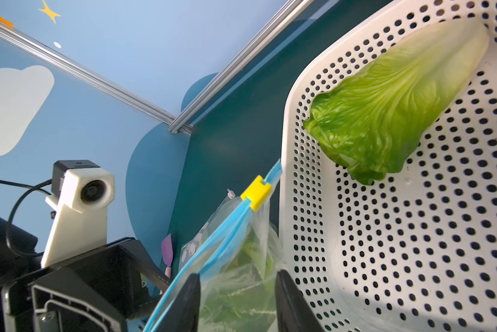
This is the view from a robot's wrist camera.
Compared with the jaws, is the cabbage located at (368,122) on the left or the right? right
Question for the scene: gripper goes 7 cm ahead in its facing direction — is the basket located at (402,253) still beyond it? yes
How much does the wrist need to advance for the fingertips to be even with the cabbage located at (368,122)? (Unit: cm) 14.2
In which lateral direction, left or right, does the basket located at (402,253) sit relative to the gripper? right
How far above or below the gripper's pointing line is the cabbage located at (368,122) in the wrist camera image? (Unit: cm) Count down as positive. -3.7
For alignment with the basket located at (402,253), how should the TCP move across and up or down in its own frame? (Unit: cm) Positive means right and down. 18.6, 9.0
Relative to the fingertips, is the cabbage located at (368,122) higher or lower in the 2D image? higher
